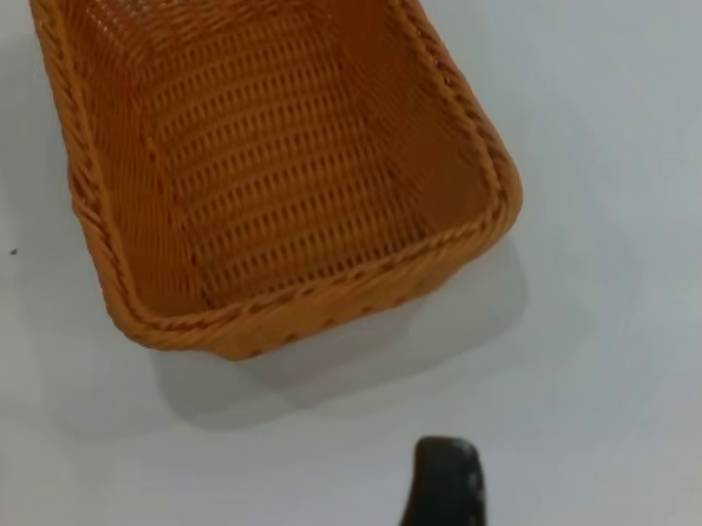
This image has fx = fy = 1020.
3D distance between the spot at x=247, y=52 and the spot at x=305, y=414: 24 cm
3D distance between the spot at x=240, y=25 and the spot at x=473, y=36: 15 cm
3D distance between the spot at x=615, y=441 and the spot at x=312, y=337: 16 cm
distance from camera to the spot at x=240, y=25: 63 cm
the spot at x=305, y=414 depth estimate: 51 cm
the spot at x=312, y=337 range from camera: 53 cm
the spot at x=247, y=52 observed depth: 62 cm
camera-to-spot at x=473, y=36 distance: 63 cm
